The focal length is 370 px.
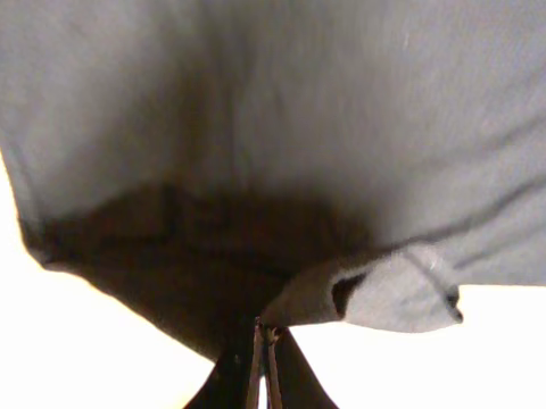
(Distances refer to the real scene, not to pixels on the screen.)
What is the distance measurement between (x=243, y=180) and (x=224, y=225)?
0.115 ft

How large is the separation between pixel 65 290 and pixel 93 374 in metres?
0.09

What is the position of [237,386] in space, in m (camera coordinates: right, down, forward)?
(-0.006, 0.031, 0.061)

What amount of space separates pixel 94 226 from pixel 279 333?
0.670 ft

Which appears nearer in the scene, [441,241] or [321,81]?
[321,81]

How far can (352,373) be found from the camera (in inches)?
11.88

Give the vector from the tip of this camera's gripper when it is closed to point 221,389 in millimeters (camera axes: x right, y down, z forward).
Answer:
(-5, -4, -35)

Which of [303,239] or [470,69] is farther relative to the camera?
[303,239]

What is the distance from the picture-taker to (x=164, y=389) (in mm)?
313

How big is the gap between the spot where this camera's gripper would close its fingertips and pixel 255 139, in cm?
14.4

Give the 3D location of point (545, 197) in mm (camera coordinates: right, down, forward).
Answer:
(171, -5, 233)

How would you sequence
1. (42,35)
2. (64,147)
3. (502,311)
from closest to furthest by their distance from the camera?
(42,35)
(64,147)
(502,311)

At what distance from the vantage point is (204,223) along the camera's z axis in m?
0.24

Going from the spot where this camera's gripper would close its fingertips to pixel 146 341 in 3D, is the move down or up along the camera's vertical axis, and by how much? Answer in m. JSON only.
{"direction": "down", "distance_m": 0.075}

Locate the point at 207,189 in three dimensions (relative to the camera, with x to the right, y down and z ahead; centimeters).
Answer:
(-4.1, -1.0, 23.3)

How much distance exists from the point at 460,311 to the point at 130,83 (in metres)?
0.27

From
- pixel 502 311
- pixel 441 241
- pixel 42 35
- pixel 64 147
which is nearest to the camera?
pixel 42 35

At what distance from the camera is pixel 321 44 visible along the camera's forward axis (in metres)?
0.20

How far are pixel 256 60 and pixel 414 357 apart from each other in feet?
0.82

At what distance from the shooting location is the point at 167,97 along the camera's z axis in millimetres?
209

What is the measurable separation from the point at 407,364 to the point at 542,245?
0.435 ft

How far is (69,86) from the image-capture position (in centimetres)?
20.7

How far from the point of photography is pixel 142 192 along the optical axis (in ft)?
0.77

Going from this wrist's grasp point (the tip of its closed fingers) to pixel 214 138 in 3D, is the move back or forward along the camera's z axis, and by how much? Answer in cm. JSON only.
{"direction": "forward", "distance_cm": 12.4}

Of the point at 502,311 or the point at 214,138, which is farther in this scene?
the point at 502,311

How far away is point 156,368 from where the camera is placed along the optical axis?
302mm

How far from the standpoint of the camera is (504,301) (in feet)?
0.88
